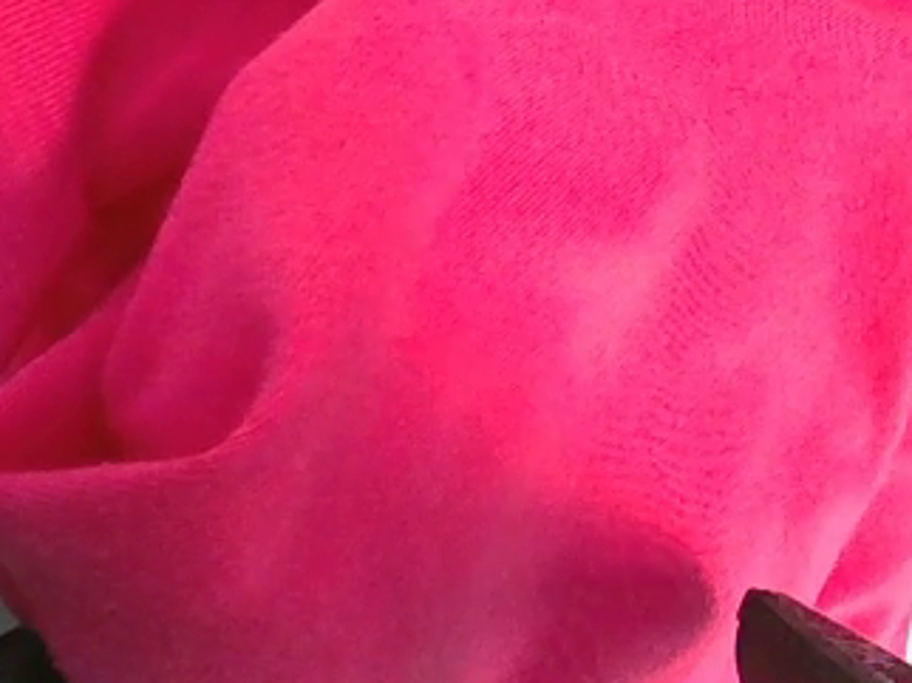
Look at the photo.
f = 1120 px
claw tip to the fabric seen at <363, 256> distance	61 mm
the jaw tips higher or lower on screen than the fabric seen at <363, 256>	lower
